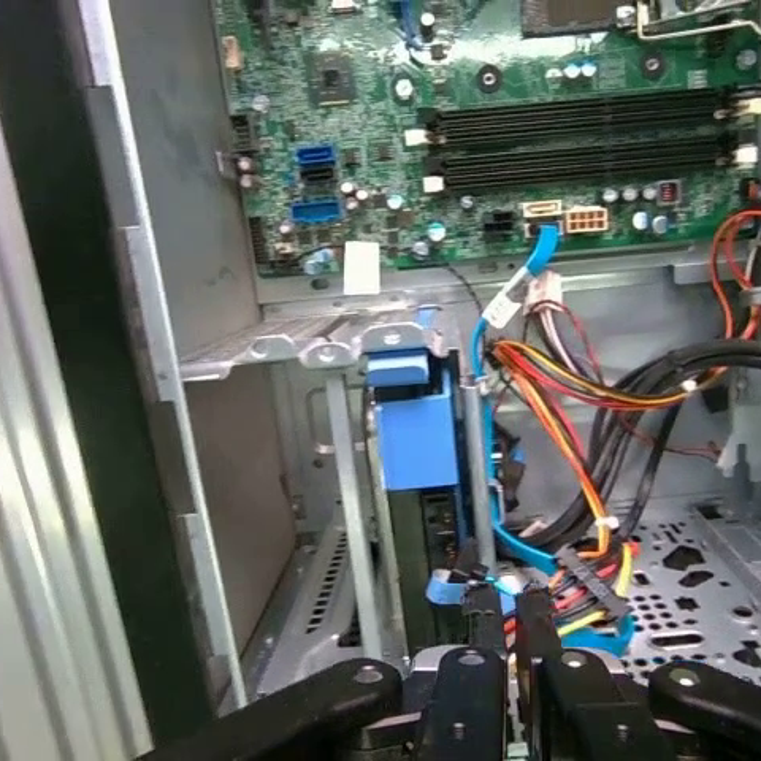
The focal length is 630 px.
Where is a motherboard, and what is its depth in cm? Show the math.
Position in the image: (425, 130)
Opposite edges: (233, 137), (753, 137)
Apparent span = 753 - 233 = 520 px
Physical span ~ 23.9 cm
Depth = focal length * physical span / apparent span = 630 * 23.9 / 520 = 29.0 cm
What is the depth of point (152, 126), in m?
0.218
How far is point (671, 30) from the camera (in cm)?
28.7
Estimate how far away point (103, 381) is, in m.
0.160
